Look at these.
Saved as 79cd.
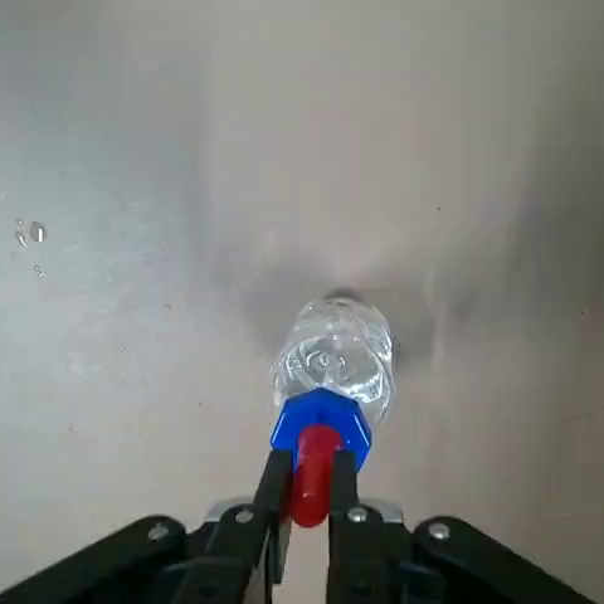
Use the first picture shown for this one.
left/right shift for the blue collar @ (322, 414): Right: 0.2 cm
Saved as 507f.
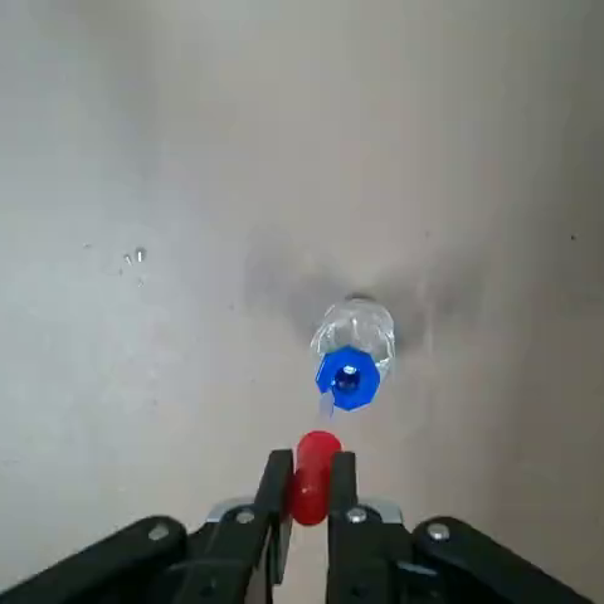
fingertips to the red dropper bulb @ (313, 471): 1.3 cm
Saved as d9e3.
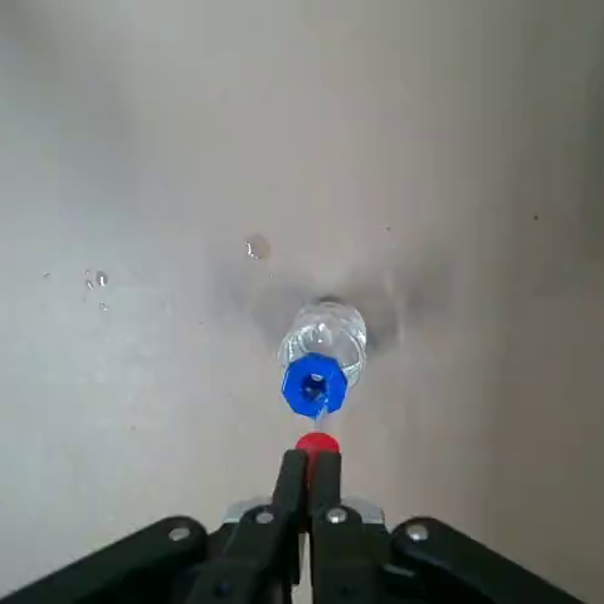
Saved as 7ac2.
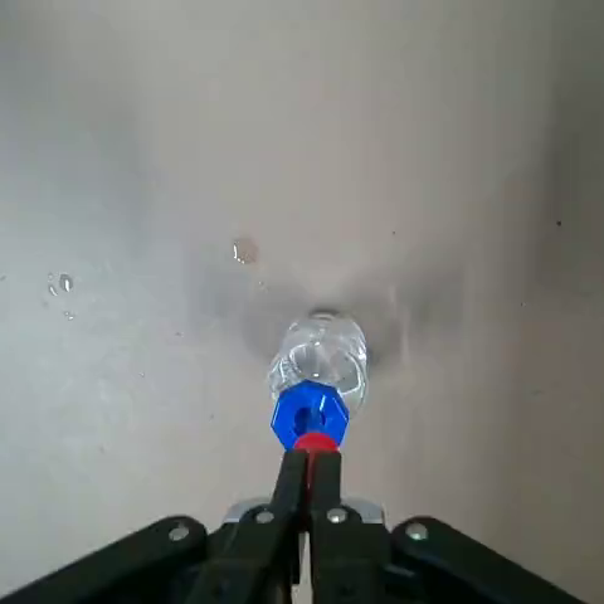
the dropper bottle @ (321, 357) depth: 26.3 cm
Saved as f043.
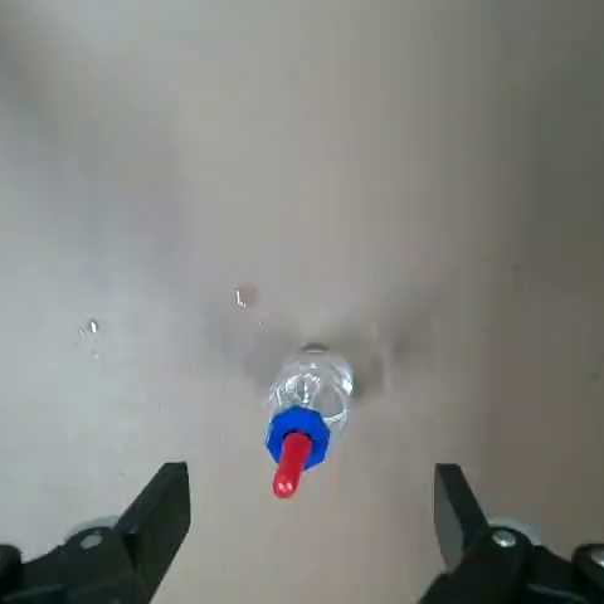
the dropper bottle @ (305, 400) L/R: Left
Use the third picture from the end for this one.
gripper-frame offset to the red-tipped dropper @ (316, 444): Right: 0.1 cm, up: 0.9 cm, forward: 0.1 cm
